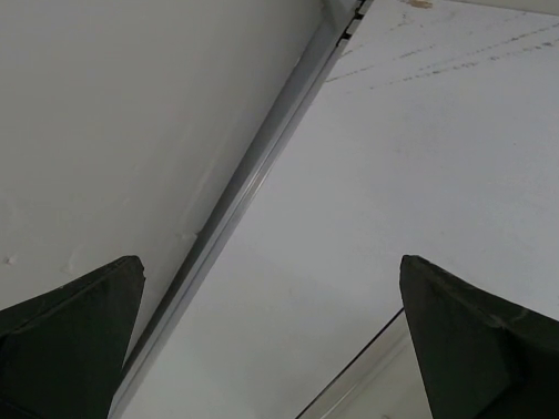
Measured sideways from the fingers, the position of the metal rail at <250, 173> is 35 mm left.
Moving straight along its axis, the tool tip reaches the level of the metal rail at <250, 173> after 289 mm.
